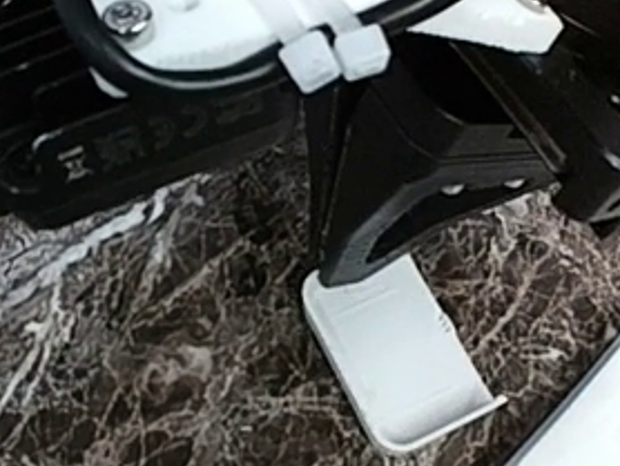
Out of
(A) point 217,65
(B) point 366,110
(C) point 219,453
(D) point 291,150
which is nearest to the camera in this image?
(A) point 217,65

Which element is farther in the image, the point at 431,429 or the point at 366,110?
the point at 431,429

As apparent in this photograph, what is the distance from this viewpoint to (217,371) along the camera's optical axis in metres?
0.204

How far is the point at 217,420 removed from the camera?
19.8 centimetres

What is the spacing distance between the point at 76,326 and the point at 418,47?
123mm

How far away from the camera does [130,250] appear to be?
21.7cm

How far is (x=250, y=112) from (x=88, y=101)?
2.4cm

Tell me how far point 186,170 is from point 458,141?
0.052 metres

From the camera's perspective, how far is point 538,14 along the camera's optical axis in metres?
0.119

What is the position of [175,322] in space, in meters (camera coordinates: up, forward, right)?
(-0.025, 0.209, -0.037)

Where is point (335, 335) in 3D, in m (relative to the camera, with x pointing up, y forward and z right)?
(-0.028, 0.207, 0.007)

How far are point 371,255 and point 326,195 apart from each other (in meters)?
0.029

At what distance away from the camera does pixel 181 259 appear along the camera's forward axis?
217mm

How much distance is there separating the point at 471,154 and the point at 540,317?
0.309 feet

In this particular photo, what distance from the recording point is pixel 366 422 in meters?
0.198

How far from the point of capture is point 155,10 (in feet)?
0.320

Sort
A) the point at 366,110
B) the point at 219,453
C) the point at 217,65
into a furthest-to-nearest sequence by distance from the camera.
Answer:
the point at 219,453
the point at 366,110
the point at 217,65

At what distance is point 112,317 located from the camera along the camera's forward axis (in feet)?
0.682

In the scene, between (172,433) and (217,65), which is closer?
(217,65)

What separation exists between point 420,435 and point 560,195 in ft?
0.331

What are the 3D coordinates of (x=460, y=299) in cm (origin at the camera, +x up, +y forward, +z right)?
(-1.9, 21.9, 4.4)

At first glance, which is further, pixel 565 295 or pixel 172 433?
pixel 565 295

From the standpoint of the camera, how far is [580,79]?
0.122 m
